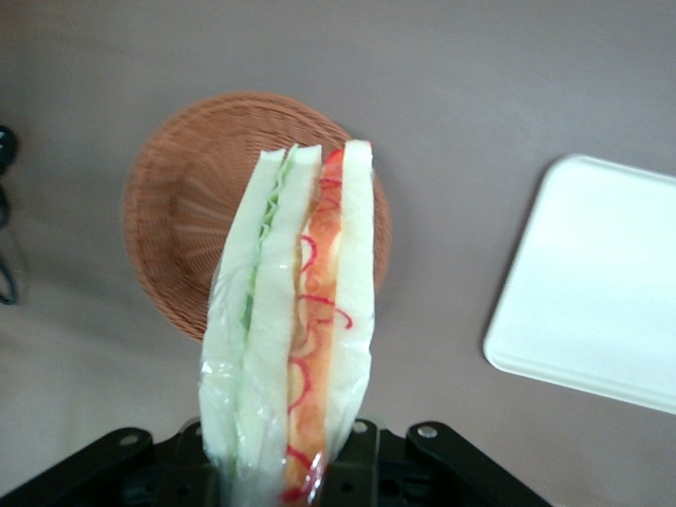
Query: I want to know how far the point at 295,413 is from the camera. In mm, please.
Result: The range from the camera to the point at 295,413 is 99 millimeters.
Query: Does the camera see the point at 514,360 from a shorter distance than the point at 45,432? Return a boolean.
Result: true
Query: What's the z-distance of the point at 110,85 from the camera? In mm, please.
Result: Along the camera's viewing axis, the point at 110,85 is 465 millimeters out.
Query: From this vantage point, how far off is the point at 160,423? In mm, please.
Result: Looking through the camera, the point at 160,423 is about 586 millimeters away.
Query: Looking at this photo, would you say the point at 350,97 is nearer to the camera than the point at 440,436? Return a boolean.
Result: false
Query: how far away is the point at 160,423 from the point at 110,85
In mm, please.
Result: A straight line from the point at 110,85 to the point at 160,423 would be 451 millimeters long.
Query: If you stretched a string from the point at 45,432 straight to the point at 440,436, how long would it be? In mm, please.
Result: The 3D distance between the point at 45,432 and the point at 440,436 comes to 716 millimeters.
